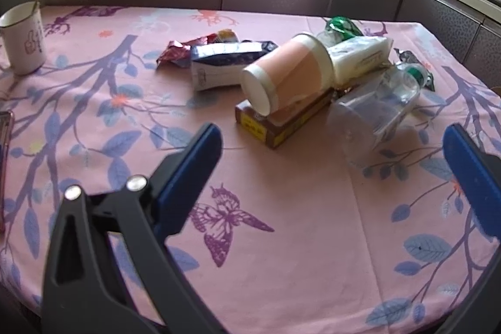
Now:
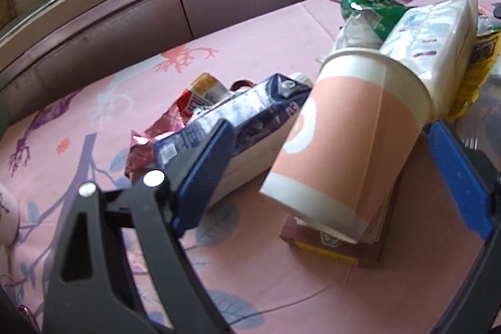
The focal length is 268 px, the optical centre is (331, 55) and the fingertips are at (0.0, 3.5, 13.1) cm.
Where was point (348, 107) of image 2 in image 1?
[291, 51]
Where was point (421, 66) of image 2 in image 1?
[335, 54]
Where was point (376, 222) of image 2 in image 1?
[283, 117]
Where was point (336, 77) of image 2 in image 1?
[293, 40]
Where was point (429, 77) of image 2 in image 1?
[336, 60]
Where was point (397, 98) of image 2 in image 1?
[315, 59]
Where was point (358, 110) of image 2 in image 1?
[295, 53]
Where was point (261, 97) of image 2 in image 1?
[257, 47]
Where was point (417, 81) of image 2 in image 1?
[329, 58]
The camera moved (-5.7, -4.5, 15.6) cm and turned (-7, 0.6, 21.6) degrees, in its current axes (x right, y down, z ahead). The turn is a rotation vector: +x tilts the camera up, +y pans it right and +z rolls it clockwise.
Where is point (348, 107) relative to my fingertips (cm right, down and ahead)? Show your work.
In image 1: (291, 51)
Lens distortion: small
With the camera's turn undone = (291, 51) rotated by (7, -0.6, -21.6) degrees = (283, 35)
Parallax in y = 35 - 107 = -72 px
Pixels from centre = 35 - 55 = -20 px
Depth = (focal length * move down - pixels from centre * move ahead) / parallax = (268 * (-4.5) - (-20) * 15.6) / (-72) = (-1206 - (-312)) / (-72) = -894 / (-72) = 12.4 cm
Right of the camera = (x - centre x) * depth / focal length = (348 - 331) * 12.4 / 268 = 0.8 cm
Down from the camera = (y - centre y) * depth / focal length = (107 - 55) * 12.4 / 268 = 2.4 cm
From the fingertips = (right, down, depth) - fingertips = (0.8, 2.4, 12.4) - (0.0, 3.5, 13.1) = (0.8, -1.1, -0.7) cm
Between the fingers? maybe
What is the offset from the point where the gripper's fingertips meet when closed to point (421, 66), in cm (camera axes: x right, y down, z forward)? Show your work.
In image 1: (335, 54)
Lens distortion: small
With the camera's turn undone = (335, 54) rotated by (7, -0.6, -21.6) degrees = (325, 21)
Parallax in x = 325 - 421 = -96 px
Pixels from centre = 325 - 331 = -6 px
Depth = (focal length * move right - pixels from centre * move ahead) / parallax = (268 * (-5.7) - (-6) * 15.6) / (-96) = (-1527.6 - (-93.6)) / (-96) = -1434 / (-96) = 14.9 cm
Right of the camera ≈ 5.2 cm
Down from the camera ≈ 0.6 cm
From the fingertips = (right, down, depth) - fingertips = (5.2, 0.6, 14.9) - (0.0, 3.5, 13.1) = (5.2, -2.9, 1.8) cm
Between the fingers? no
